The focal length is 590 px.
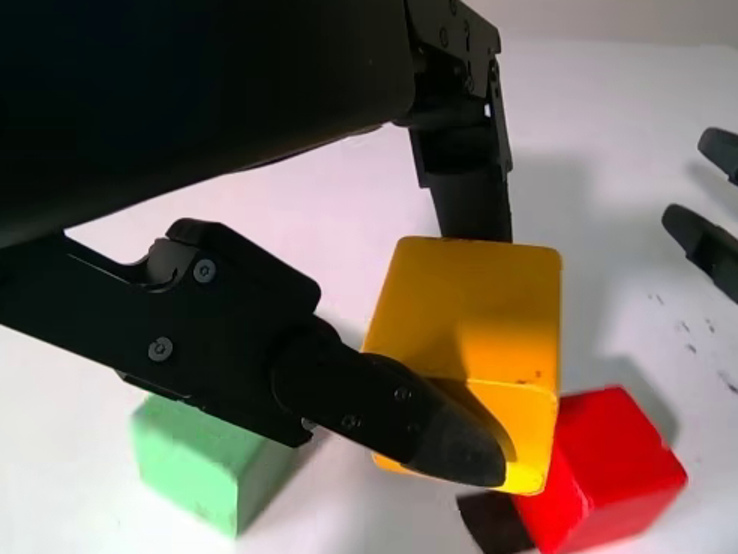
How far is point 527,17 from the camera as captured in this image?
636mm

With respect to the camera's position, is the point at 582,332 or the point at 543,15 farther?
the point at 543,15

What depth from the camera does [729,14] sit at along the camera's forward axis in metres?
0.68

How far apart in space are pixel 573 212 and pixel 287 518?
284mm

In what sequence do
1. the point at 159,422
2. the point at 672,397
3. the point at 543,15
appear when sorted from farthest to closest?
the point at 543,15 > the point at 672,397 > the point at 159,422

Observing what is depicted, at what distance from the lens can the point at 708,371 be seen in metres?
0.33

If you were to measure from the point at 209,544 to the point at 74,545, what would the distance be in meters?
0.05

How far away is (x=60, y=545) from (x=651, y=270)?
1.164 feet

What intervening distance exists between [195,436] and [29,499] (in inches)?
3.62

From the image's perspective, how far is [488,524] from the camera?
0.25 metres

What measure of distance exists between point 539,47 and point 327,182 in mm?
378

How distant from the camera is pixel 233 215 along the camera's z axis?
37.3cm

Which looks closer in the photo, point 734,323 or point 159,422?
point 159,422

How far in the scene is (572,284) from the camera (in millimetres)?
365

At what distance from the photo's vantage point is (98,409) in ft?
0.89

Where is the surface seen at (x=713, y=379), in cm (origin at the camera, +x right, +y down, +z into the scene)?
(18.8, 5.5, 32.4)

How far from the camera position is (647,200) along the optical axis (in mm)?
438

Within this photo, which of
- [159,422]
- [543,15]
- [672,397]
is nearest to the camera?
[159,422]

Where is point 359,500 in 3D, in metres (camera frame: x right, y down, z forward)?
(-0.004, 0.095, 0.255)

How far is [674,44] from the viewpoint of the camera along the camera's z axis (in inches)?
27.31

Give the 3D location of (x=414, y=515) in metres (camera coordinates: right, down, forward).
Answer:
(0.019, 0.100, 0.254)

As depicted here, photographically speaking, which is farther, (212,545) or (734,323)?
(734,323)
